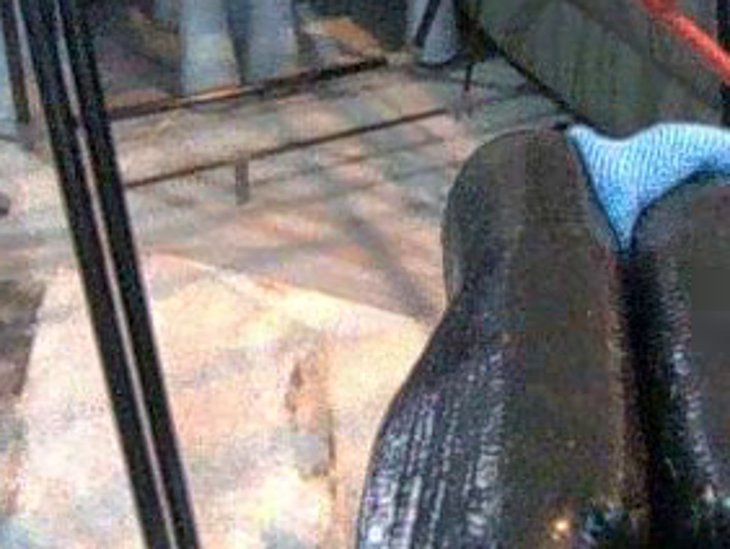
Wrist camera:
> Checking: how far is pixel (242, 218) from my camera right now?
I'd estimate 124.7 cm.
> How much distance lies between pixel (34, 348) and the cloth at pixel (671, 151), point to point?
roughly 106.9 cm
> Quick one: depth of pixel (656, 436)?
It's roughly 6.4 cm from the lens.
> Say the depth of the cloth at pixel (671, 151).
Roughly 8.8 cm from the viewpoint.
> Is pixel (534, 324) nearer the camera than pixel (50, 431), or is it the reverse?
Pixel (534, 324) is the nearer one.
> From this vantage point, how far off is pixel (34, 348)?
Pixel (34, 348) sits about 109.8 cm away.
> What's the depth of pixel (45, 402) in this frame?
I'd estimate 105.2 cm.
